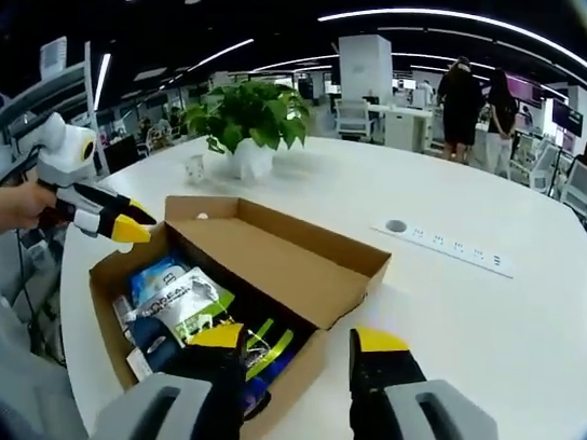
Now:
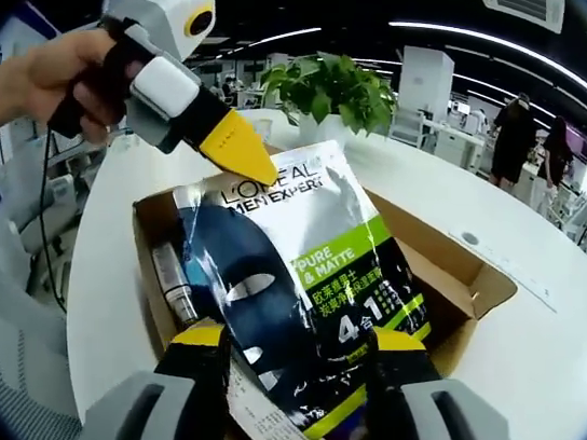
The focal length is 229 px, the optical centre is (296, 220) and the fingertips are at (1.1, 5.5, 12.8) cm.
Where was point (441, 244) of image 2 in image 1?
[340, 245]
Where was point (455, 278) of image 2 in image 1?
[362, 274]
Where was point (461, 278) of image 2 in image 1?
[368, 273]
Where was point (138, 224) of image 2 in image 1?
[95, 286]
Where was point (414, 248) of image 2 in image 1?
[322, 255]
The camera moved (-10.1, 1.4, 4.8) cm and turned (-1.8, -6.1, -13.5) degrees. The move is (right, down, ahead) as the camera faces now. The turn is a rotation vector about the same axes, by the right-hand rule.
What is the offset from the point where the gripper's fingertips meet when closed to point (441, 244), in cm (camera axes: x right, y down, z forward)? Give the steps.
Same point in image 1: (340, 245)
Lens distortion: too large to triangulate
Estimated depth ≈ 25.4 cm
Right of the camera ≈ 19.0 cm
Down from the camera ≈ 3.0 cm
From the fingertips = (right, down, depth) - fingertips = (19.0, 3.0, 25.4) - (1.1, 5.5, 12.8) = (17.9, -2.5, 12.6) cm
If I closed now, would that point be between the fingertips? no
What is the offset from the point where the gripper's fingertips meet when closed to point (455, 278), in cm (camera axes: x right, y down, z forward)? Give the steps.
Same point in image 1: (362, 274)
Lens distortion: too large to triangulate
Estimated depth ≈ 23.3 cm
Right of the camera ≈ 20.3 cm
Down from the camera ≈ 7.4 cm
From the fingertips = (right, down, depth) - fingertips = (20.3, 7.4, 23.3) - (1.1, 5.5, 12.8) = (19.2, 1.9, 10.5) cm
If I closed now, would that point be between the fingertips? no
